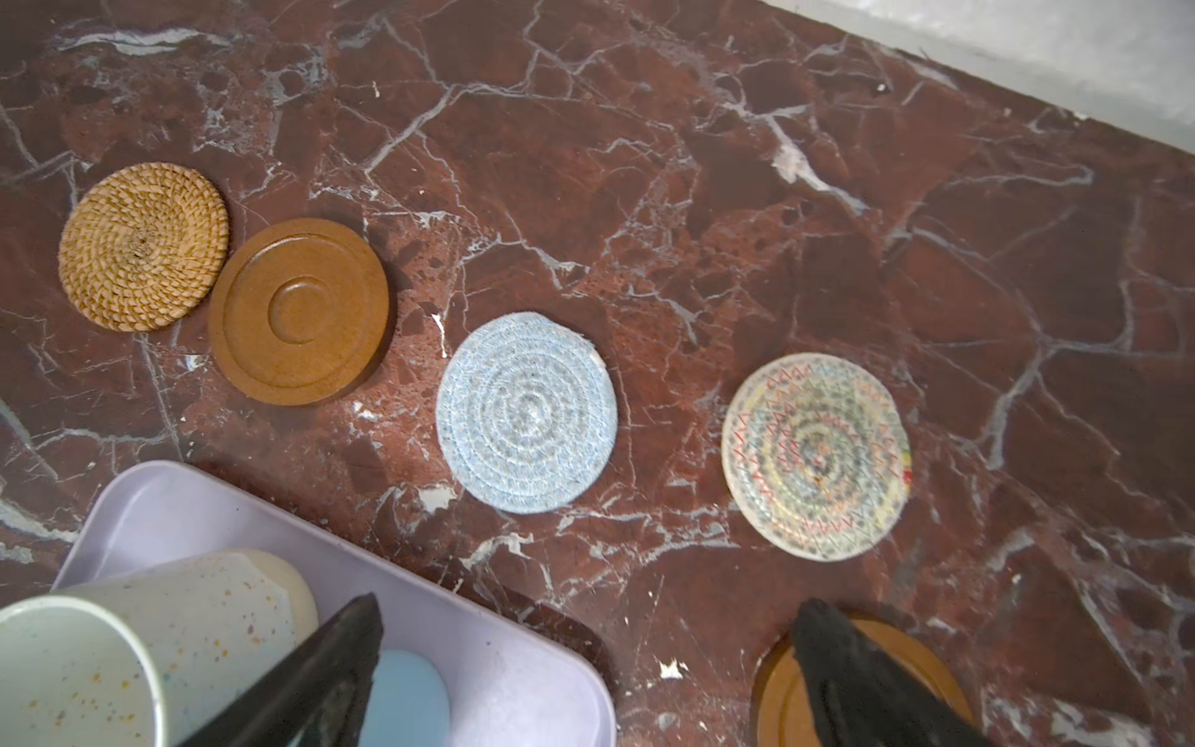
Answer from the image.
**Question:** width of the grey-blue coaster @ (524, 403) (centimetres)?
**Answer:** That'd be about 10.6 cm.

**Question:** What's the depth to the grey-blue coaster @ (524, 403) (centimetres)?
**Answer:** The depth is 24.5 cm.

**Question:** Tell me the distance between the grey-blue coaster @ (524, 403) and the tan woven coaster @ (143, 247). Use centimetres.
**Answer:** I'd say 26.4 cm.

